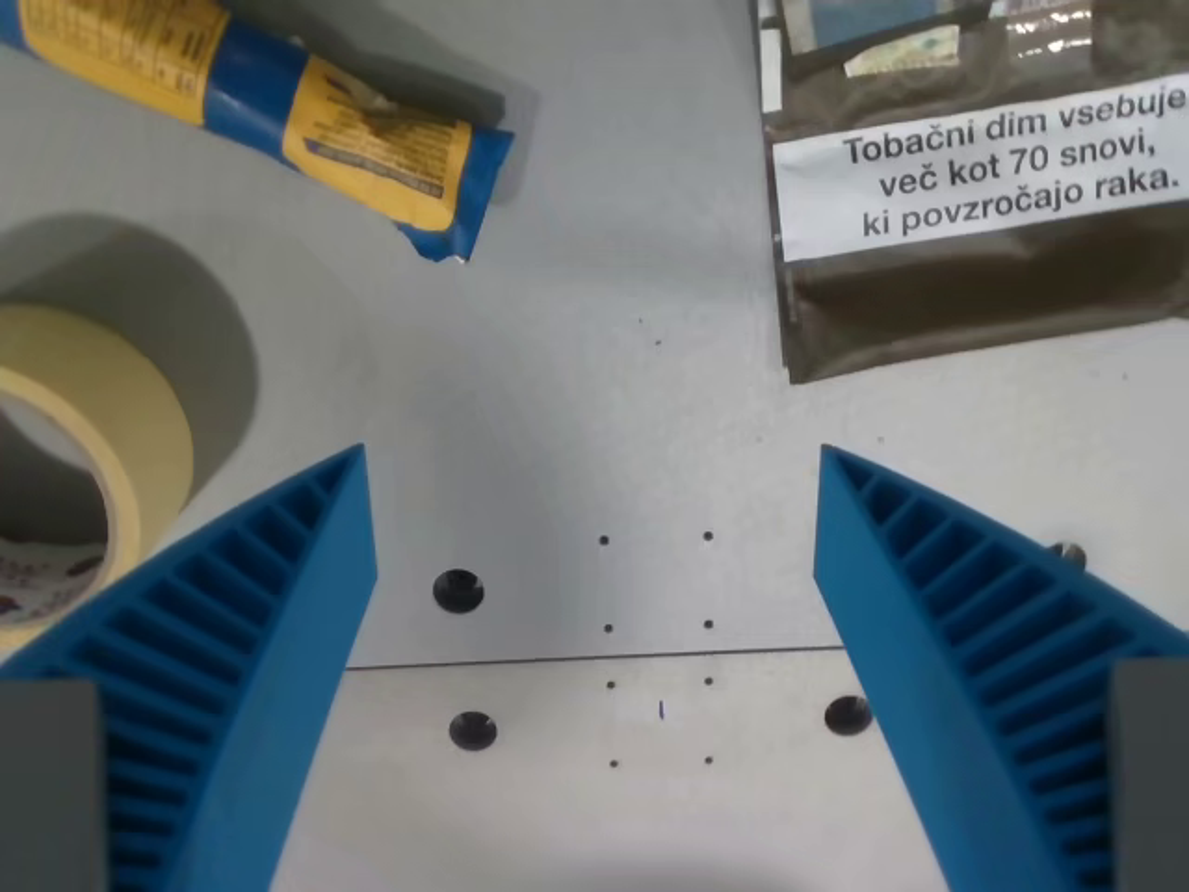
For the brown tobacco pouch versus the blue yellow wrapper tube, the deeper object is the brown tobacco pouch.
